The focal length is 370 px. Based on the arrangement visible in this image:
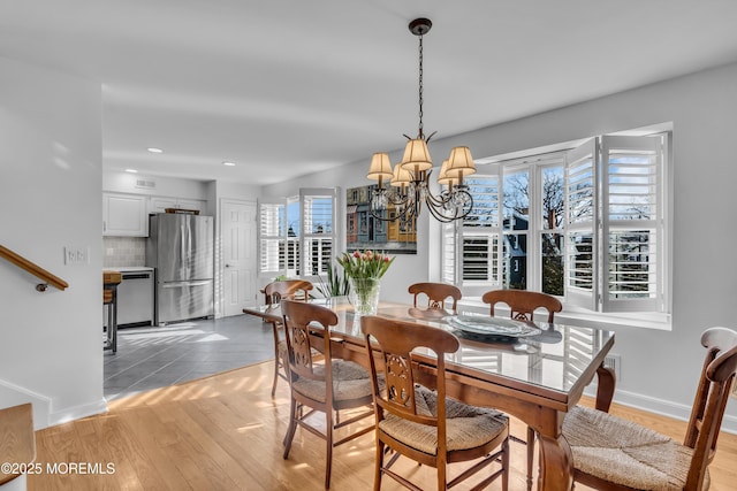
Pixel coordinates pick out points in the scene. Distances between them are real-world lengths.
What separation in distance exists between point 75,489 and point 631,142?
4016 millimetres

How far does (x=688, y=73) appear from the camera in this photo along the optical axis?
2.42m

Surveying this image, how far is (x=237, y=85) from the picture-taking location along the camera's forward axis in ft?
8.64

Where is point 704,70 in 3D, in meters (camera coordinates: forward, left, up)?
(2.39, -2.18, 1.14)

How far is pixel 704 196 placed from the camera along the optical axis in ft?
7.93

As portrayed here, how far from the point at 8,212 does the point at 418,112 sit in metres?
2.95

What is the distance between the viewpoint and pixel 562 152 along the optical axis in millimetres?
3289

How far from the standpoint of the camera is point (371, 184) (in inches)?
182

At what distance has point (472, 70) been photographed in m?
2.38

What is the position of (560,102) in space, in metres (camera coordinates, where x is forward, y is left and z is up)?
(2.91, -1.52, 1.13)

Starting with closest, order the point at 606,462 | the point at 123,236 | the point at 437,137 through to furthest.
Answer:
1. the point at 606,462
2. the point at 437,137
3. the point at 123,236

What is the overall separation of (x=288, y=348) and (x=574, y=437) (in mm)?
1450

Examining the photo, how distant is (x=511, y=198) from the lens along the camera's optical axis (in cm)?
371

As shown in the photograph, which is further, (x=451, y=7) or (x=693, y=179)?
(x=693, y=179)

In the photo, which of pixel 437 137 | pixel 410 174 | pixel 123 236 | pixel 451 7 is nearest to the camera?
pixel 451 7

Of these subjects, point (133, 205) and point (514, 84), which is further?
point (133, 205)

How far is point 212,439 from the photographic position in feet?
7.62

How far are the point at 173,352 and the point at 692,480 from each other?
4456mm

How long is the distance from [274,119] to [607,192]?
2.78 metres

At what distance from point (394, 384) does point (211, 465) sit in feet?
4.22

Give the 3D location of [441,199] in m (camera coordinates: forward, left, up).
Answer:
(2.21, -0.44, 0.28)

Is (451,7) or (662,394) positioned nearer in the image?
(451,7)

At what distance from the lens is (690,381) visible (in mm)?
2496
